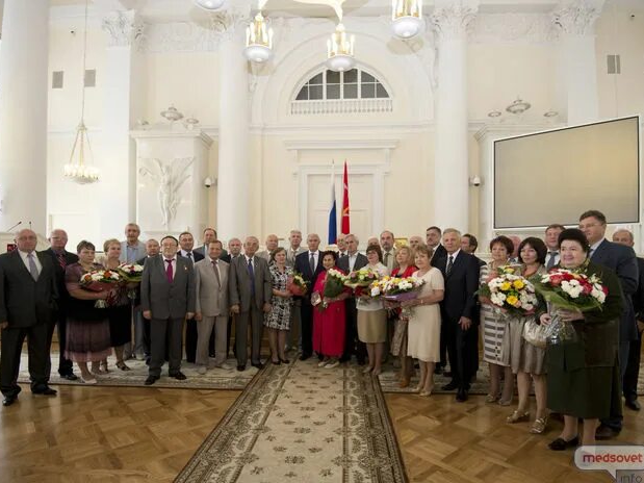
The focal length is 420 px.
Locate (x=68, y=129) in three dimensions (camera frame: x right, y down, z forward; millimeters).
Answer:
(-6360, -2802, 10563)

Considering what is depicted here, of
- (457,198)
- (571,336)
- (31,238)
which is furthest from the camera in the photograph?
(457,198)

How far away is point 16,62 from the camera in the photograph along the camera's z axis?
23.0 feet

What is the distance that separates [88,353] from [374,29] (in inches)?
360

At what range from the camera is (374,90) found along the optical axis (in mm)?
10207

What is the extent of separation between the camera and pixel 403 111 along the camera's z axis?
10.1 meters

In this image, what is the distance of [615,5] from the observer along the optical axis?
989 centimetres

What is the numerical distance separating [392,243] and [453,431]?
2.97 meters

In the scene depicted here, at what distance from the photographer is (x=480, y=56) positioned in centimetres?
989

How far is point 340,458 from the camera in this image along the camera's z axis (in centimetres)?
290

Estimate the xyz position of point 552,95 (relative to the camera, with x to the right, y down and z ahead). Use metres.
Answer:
(5.28, -3.34, 9.74)

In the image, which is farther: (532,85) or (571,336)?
(532,85)

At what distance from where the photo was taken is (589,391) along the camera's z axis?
9.24 feet

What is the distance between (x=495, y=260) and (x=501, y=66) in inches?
304

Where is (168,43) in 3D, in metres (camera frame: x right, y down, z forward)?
(-3.75, -4.83, 10.29)

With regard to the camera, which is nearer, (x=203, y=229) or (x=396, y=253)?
(x=396, y=253)

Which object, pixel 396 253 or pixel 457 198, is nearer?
pixel 396 253

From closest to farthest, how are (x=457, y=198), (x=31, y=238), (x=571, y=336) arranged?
(x=571, y=336)
(x=31, y=238)
(x=457, y=198)

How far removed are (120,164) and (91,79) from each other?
2720 millimetres

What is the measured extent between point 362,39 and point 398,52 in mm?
935

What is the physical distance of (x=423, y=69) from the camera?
9.92 metres

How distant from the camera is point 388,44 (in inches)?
397

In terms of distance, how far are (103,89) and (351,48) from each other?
7.00 m
